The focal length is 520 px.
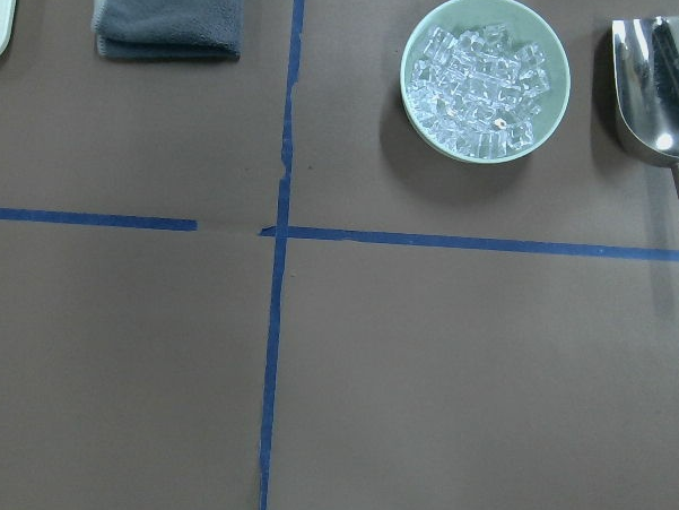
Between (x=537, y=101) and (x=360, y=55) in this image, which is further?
(x=360, y=55)

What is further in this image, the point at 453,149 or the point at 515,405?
the point at 515,405

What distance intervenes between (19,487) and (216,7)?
42.9 centimetres

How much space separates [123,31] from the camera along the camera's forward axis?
429mm

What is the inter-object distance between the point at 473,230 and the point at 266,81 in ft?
0.73

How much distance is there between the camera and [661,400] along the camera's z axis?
459 mm

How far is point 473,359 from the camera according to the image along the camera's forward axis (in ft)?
1.48

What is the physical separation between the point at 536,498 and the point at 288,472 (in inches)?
8.34

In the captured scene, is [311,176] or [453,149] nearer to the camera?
[453,149]

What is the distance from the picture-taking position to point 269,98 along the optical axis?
453mm

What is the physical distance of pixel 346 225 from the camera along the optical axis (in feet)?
1.48

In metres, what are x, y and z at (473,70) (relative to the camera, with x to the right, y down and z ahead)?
(0.110, -0.151, 0.428)

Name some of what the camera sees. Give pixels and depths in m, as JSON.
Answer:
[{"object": "metal scoop", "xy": [656, 92], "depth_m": 0.447}]

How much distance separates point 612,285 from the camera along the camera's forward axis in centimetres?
46.2

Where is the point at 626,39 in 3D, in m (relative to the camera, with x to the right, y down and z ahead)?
(0.250, -0.188, 0.453)

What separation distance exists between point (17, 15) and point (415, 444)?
0.50 meters

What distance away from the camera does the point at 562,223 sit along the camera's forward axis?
462 millimetres

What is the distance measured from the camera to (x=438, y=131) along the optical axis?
0.42 meters
